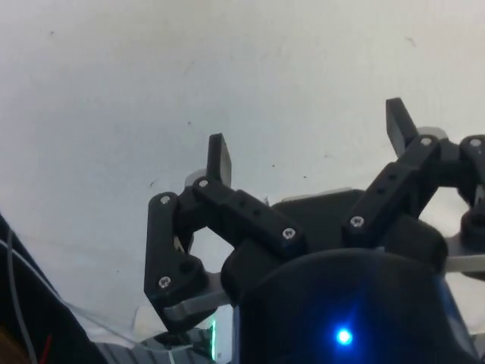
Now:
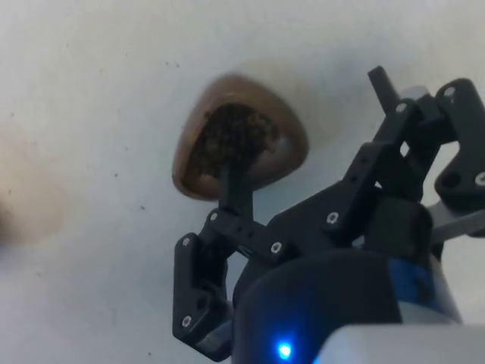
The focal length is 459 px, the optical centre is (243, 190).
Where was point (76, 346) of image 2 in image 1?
[130, 93]
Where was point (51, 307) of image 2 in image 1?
[139, 38]
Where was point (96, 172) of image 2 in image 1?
out of view
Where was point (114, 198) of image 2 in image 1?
out of view
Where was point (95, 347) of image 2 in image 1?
[146, 100]
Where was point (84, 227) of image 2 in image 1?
out of view
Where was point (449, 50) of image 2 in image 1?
out of view
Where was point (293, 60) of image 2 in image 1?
out of view
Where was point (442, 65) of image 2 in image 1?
out of view
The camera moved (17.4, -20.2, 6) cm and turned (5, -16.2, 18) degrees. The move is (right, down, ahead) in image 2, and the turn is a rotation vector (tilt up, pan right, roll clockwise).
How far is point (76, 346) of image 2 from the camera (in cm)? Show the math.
Same point in image 1: (130, 93)
Lens distortion: small
With the camera's turn undone = (130, 93) rotated by (-5, 16.2, -18) degrees = (244, 154)
Disparity in y = 154 - 346 = -192 px
Pixels from centre = 154 - 190 = -36 px
Depth = (focal length * move down - pixels from centre * move ahead) / disparity = (459 * (-20.2) - (-36) * 6) / (-192) = (-9271.8 - (-216)) / (-192) = -9055.8 / (-192) = 47.2 cm
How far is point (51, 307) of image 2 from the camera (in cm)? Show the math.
Same point in image 1: (139, 38)
Lens distortion: small
With the camera's turn undone = (139, 38) rotated by (-5, 16.2, -18) degrees = (236, 103)
Disparity in y = 103 - 307 = -204 px
Pixels from centre = 103 - 190 = -87 px
Depth = (focal length * move down - pixels from centre * move ahead) / disparity = (459 * (-20.2) - (-87) * 6) / (-204) = (-9271.8 - (-522)) / (-204) = -8749.8 / (-204) = 42.9 cm
